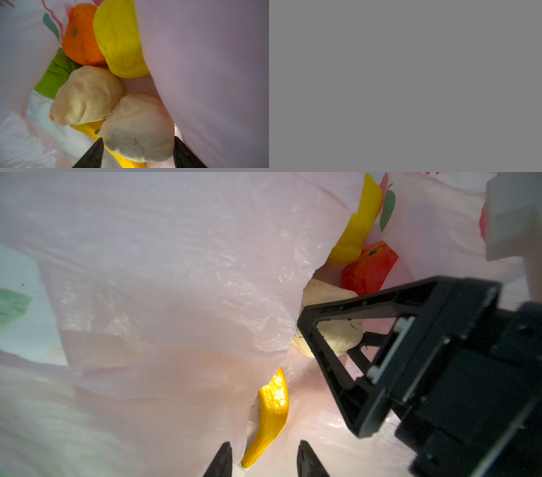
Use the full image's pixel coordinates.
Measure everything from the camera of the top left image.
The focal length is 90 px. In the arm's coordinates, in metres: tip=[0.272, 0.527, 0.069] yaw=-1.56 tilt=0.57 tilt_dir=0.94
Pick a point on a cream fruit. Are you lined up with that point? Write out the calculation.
Cream fruit: pixel (138, 127)
Spot straight below the gripper: (135, 141)
Offset right in the picture ~ 0.006 m
Offset up in the picture ~ 0.019 m
Picture right, in the arm's axes = (cos(yaw), sin(yaw)) = (cos(-1.56), sin(-1.56)) = (0.011, -1.000)
Picture up, in the arm's axes = (-sin(yaw), cos(yaw)) = (1.000, 0.011)
Move = offset right * picture right + offset up * picture up = 0.006 * (0.011, -1.000) + 0.019 * (1.000, 0.011) = (0.019, -0.006) m
New position = tip + move = (0.272, 0.527) + (0.019, -0.006) = (0.291, 0.521) m
Length of the move = sqrt(0.019**2 + (-0.006)**2) = 0.01992 m
Lined up (within 0.02 m)? 0.01992 < 0.02, so yes
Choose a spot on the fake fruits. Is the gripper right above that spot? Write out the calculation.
Fake fruits: pixel (87, 94)
Spot straight below the gripper: (135, 141)
Offset right in the picture ~ -0.047 m
Offset up in the picture ~ 0.043 m
Picture right, in the arm's axes = (cos(yaw), sin(yaw)) = (cos(-1.56), sin(-1.56)) = (0.011, -1.000)
Picture up, in the arm's axes = (-sin(yaw), cos(yaw)) = (1.000, 0.011)
Move = offset right * picture right + offset up * picture up = -0.047 * (0.011, -1.000) + 0.043 * (1.000, 0.011) = (0.042, 0.047) m
New position = tip + move = (0.272, 0.527) + (0.042, 0.047) = (0.314, 0.574) m
Length of the move = sqrt(0.042**2 + 0.047**2) = 0.063 m
Lined up (within 0.02 m)? 0.063 >= 0.02, so no
